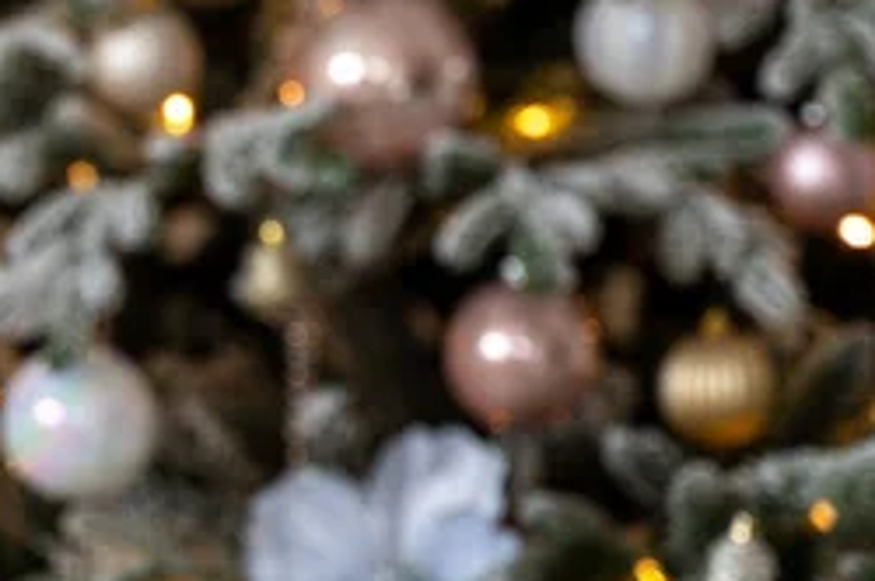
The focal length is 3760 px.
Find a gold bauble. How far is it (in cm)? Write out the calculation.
Location: (719, 390)
Endpoints: (708, 327), (726, 453)
Span in the image = sqrt((726 - 708)**2 + (453 - 327)**2) = 127 px
Physical span ~ 6.5 cm
Distance from the camera = focal length * physical span / span in the image = 3760 * 6.5 / 127 = 192.4 cm
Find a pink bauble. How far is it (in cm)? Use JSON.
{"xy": [390, 75], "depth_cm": 192.1}
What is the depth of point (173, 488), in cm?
203.1
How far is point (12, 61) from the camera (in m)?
2.017
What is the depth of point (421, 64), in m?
1.929
